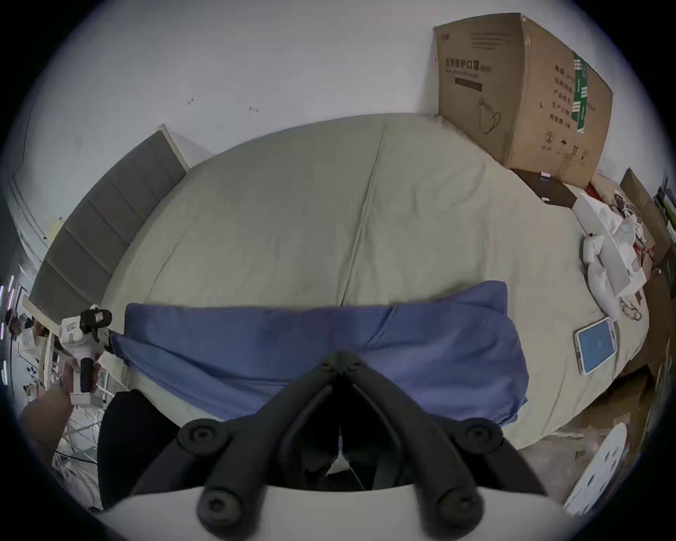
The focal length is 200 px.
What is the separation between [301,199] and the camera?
409 millimetres

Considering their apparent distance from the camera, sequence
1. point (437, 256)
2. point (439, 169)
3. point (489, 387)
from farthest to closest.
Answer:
point (439, 169), point (437, 256), point (489, 387)

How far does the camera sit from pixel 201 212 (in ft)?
1.63

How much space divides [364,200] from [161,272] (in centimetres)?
52.5

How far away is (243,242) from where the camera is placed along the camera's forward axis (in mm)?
366

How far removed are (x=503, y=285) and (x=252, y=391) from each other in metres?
0.33

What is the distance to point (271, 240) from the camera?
1.153ft

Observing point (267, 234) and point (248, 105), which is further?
point (248, 105)

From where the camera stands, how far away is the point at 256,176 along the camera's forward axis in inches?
21.26

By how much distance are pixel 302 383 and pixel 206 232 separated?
0.49 meters

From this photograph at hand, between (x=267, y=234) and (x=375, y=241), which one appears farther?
(x=267, y=234)

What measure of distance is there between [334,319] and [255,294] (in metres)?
0.14

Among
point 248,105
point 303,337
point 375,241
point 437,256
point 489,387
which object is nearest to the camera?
point 489,387

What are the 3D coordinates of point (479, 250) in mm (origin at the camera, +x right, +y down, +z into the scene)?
(224, -31, 264)

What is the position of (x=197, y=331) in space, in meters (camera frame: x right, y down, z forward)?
(-0.226, 0.097, 0.262)

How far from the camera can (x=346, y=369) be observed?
0.09 metres

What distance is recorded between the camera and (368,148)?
20.20 inches

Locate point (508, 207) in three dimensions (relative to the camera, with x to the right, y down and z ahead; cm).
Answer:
(35.7, -13.2, 30.5)

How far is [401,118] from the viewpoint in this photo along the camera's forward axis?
2.272ft

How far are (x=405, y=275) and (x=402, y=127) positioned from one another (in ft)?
2.19

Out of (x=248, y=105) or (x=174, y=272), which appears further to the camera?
(x=248, y=105)

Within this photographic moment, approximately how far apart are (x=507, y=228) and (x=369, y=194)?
278 mm

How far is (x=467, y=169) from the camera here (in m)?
0.40
